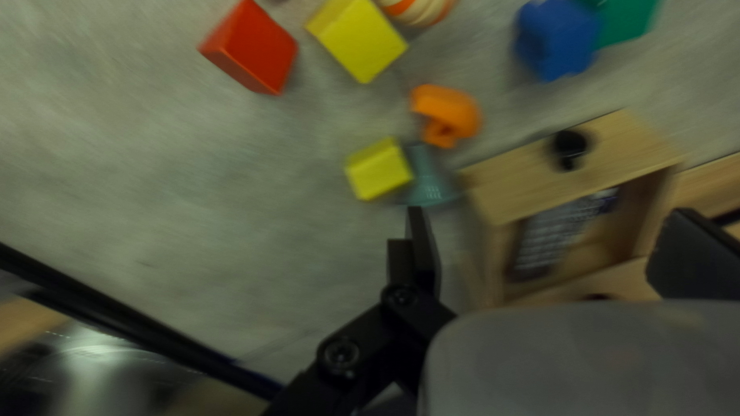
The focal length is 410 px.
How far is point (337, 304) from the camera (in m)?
0.46
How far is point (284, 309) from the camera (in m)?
0.44
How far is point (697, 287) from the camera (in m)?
0.13
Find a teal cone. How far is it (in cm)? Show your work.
Location: (428, 181)
Endpoints: (430, 151), (431, 206)
Apparent span = sqrt((431 - 430)^2 + (206 - 151)^2) = 55 px
Actual span: about 4.2 cm
Distance = focal length * actual span / apparent span = 410 * 4.2 / 55 = 31.3 cm
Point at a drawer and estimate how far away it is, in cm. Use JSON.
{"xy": [570, 185], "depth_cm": 30.4}
